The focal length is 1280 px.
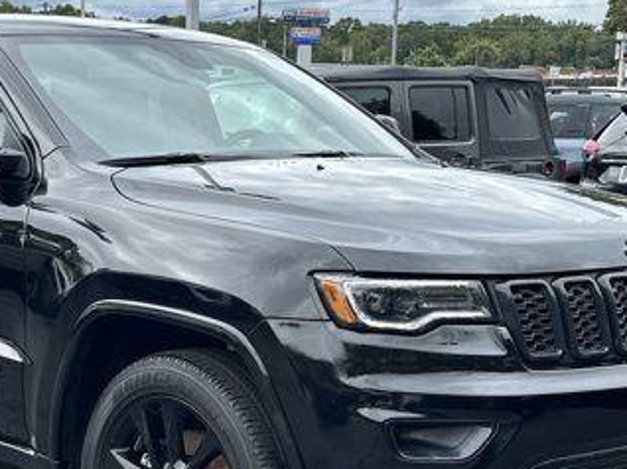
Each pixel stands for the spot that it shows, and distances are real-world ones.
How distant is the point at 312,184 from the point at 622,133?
380 inches

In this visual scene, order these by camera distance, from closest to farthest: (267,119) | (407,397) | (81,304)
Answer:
(407,397)
(81,304)
(267,119)

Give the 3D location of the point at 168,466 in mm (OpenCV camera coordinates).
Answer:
(-397, 637, 3491)

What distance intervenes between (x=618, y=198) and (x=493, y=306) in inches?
47.2

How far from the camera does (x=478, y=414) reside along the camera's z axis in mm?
3028

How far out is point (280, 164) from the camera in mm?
4140

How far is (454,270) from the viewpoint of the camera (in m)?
3.14

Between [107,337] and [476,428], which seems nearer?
[476,428]

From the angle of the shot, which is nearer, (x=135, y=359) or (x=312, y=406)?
(x=312, y=406)

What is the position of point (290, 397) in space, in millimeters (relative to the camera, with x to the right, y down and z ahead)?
(-55, 396, 3122)

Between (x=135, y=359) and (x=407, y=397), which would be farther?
(x=135, y=359)

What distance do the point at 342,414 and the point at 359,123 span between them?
2.18 m

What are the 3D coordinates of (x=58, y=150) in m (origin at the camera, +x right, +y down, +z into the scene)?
(-0.78, -0.26, 3.92)

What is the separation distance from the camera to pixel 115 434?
359 cm

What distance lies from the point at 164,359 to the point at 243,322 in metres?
0.35

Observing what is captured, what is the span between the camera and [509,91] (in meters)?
12.2

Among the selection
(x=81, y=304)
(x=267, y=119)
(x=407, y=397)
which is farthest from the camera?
(x=267, y=119)

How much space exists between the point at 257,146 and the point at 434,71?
7.57 m

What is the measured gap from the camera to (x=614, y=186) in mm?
12703

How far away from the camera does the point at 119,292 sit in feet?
11.5

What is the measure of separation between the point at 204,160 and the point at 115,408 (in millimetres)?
933

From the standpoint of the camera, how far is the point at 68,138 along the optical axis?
397 centimetres

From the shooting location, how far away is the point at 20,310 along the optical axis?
12.5 ft
